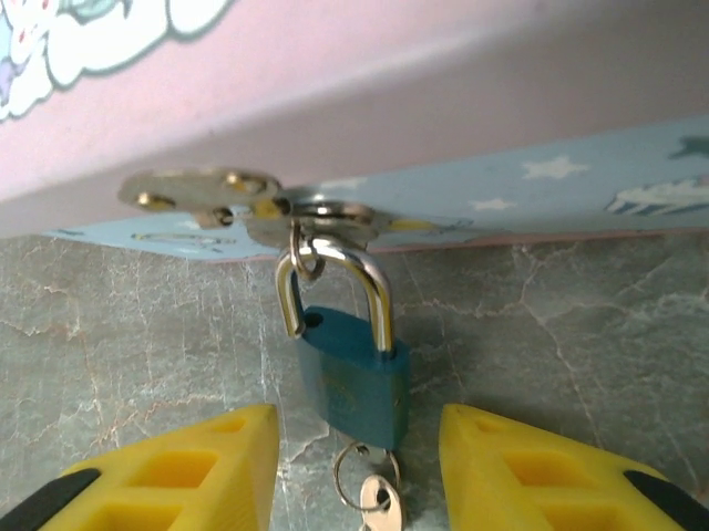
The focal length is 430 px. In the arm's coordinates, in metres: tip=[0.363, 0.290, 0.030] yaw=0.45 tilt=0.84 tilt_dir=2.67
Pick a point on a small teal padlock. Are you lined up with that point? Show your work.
Small teal padlock: pixel (353, 385)
Where the gripper would land if it went straight down: (360, 424)
Gap right in the picture: about 0.004 m
Gap up in the picture: about 0.009 m
Picture right, in the arm's axes = (cos(yaw), sin(yaw)) = (cos(0.45), sin(0.45)) = (0.900, 0.435)
Picture up, in the arm's axes = (-sin(yaw), cos(yaw)) = (-0.435, 0.900)
Move = gap right * picture right + gap up * picture up = 0.004 * (0.900, 0.435) + 0.009 * (-0.435, 0.900) = (0.000, 0.010) m
Goal = tip + move = (0.363, 0.290) + (0.000, 0.010) = (0.363, 0.300) m
Length of the move = sqrt(0.000^2 + 0.010^2) = 0.010 m
Lined up (within 0.02 m)? 0.010 < 0.02, so yes
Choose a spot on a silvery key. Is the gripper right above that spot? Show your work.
Silvery key: pixel (381, 499)
Where the gripper would land if it went straight down: (360, 424)
Gap right in the picture: about -0.002 m
Gap up in the picture: about -0.019 m
Picture right, in the arm's axes = (cos(yaw), sin(yaw)) = (cos(0.45), sin(0.45)) = (0.900, 0.435)
Picture up, in the arm's axes = (-sin(yaw), cos(yaw)) = (-0.435, 0.900)
Move = gap right * picture right + gap up * picture up = -0.002 * (0.900, 0.435) + (-0.019) * (-0.435, 0.900) = (0.006, -0.018) m
Goal = tip + move = (0.363, 0.290) + (0.006, -0.018) = (0.369, 0.272) m
Length of the move = sqrt(0.006^2 + (-0.018)^2) = 0.019 m
Lined up (within 0.02 m)? 0.019 < 0.02, so yes
